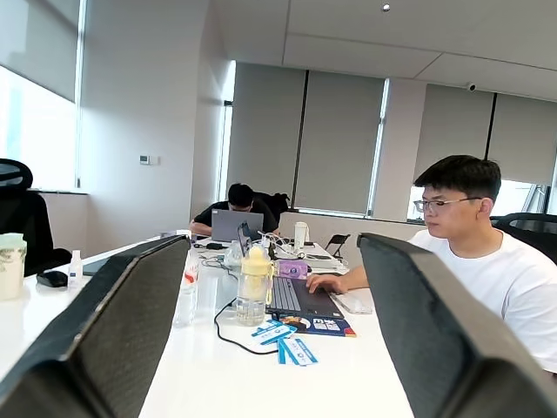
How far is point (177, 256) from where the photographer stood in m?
0.09

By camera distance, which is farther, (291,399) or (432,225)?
(432,225)

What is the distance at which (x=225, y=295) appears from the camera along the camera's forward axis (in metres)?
0.84

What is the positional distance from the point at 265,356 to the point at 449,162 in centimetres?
71.6

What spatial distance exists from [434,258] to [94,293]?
0.281 feet

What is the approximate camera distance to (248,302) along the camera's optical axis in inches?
26.09

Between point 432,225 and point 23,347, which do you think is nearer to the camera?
point 23,347

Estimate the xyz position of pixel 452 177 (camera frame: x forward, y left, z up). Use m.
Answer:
(0.740, -0.489, 0.133)

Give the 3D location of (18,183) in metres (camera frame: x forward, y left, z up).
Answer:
(1.307, 1.292, 0.207)

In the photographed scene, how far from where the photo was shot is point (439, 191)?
76.0 centimetres

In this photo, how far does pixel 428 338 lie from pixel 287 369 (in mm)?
517

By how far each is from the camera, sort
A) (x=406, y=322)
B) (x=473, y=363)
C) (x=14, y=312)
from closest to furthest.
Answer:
(x=473, y=363) < (x=406, y=322) < (x=14, y=312)

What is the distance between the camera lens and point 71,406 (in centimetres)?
5.1

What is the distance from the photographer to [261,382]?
18.59 inches

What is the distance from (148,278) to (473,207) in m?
0.88

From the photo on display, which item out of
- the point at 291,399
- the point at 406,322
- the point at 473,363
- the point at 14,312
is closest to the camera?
the point at 473,363

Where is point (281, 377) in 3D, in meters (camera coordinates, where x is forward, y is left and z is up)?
(0.491, -0.008, -0.283)

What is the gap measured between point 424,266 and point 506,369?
0.03 m

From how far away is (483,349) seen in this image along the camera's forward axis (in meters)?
0.05

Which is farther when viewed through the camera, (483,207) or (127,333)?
(483,207)

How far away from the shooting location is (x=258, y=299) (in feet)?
2.18

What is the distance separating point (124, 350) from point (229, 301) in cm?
76.9

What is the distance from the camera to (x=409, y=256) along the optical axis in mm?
73
